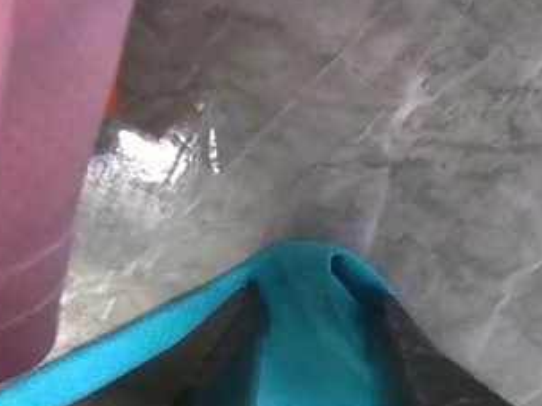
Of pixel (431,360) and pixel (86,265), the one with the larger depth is pixel (86,265).
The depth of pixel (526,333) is 0.153 m.
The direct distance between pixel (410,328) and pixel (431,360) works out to 0.017 m.
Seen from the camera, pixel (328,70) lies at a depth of 0.133 m.
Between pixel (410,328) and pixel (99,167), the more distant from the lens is pixel (99,167).
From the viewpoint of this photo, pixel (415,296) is 0.151 m away.
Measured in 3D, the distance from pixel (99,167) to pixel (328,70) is 0.049 m.
